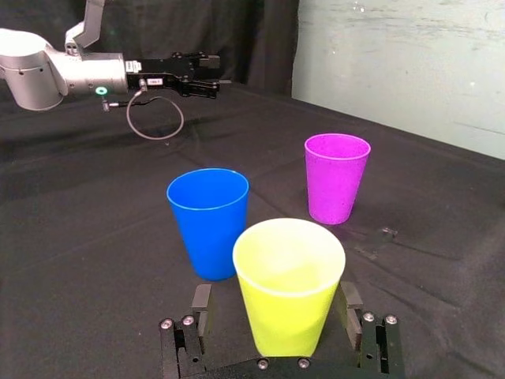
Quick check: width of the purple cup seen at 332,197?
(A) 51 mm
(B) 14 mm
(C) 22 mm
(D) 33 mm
A
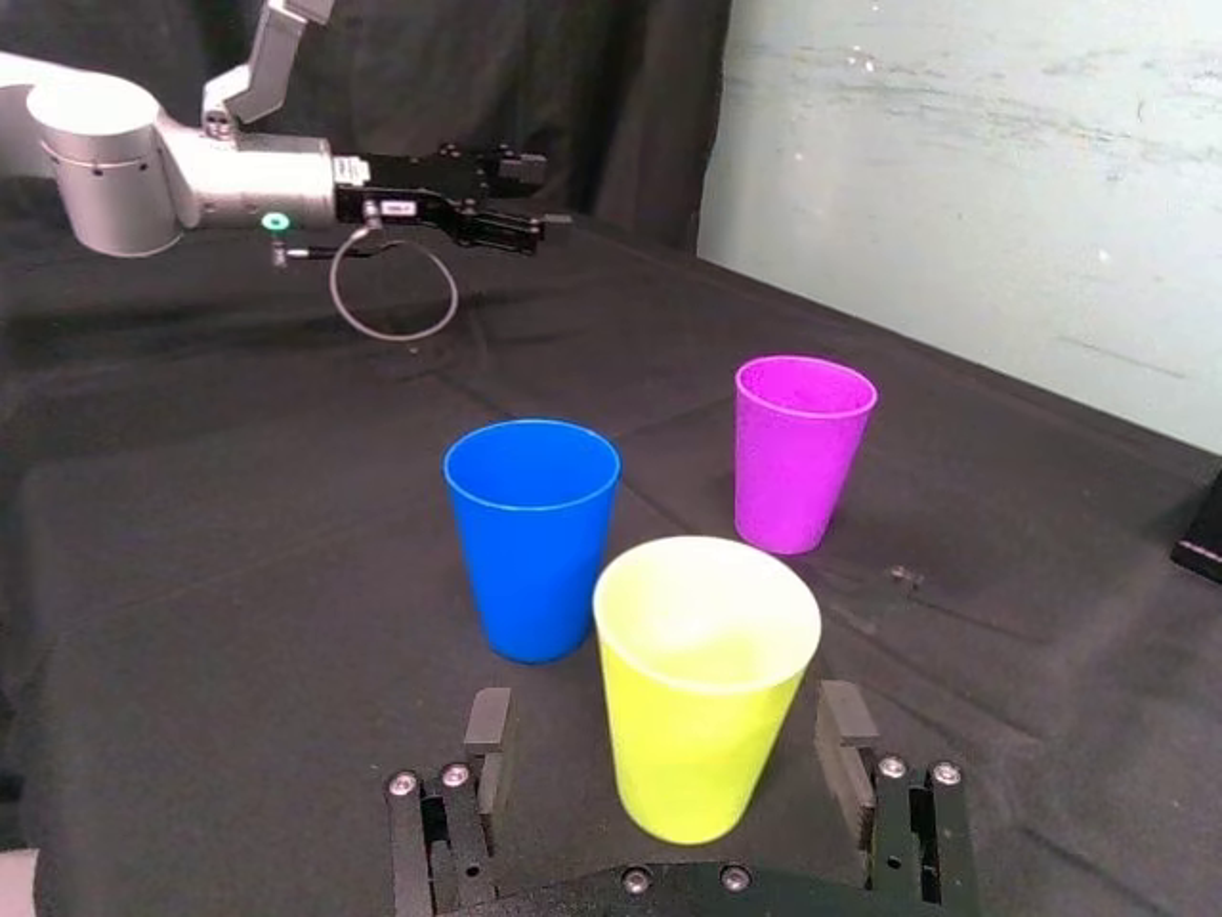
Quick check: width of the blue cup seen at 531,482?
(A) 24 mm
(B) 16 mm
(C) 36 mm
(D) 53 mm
D
